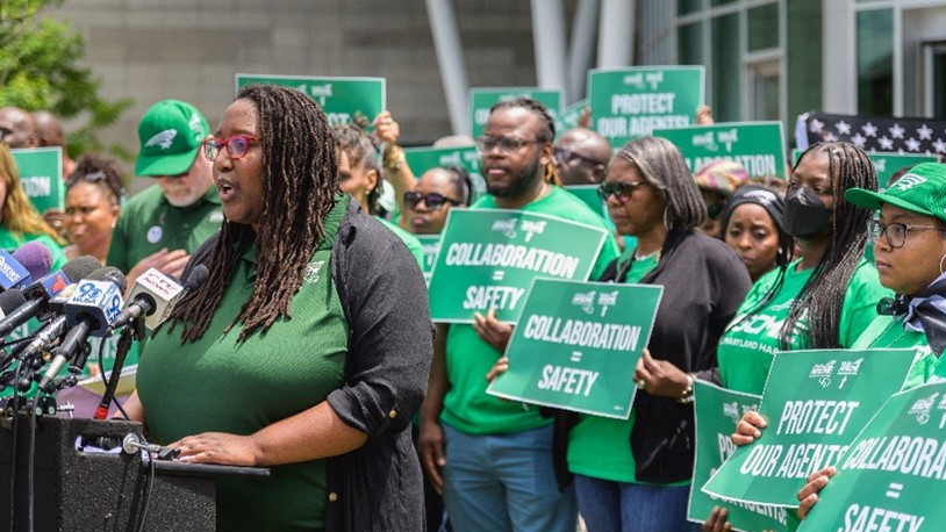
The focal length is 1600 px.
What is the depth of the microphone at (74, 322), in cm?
350.8
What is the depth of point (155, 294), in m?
3.830
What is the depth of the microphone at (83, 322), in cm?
355.7
